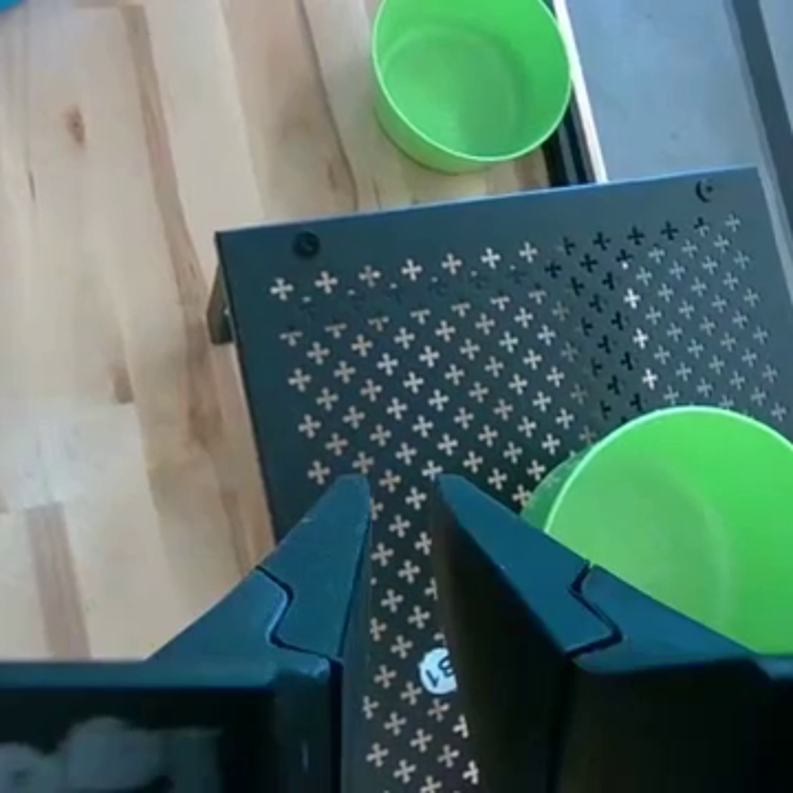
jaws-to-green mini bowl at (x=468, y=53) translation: right 6.2 centimetres, up 9.7 centimetres, forward 39.3 centimetres
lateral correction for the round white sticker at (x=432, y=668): right 1.8 centimetres
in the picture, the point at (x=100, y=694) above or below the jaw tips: below
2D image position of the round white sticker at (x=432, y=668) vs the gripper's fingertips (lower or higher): lower
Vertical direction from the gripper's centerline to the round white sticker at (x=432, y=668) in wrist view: down
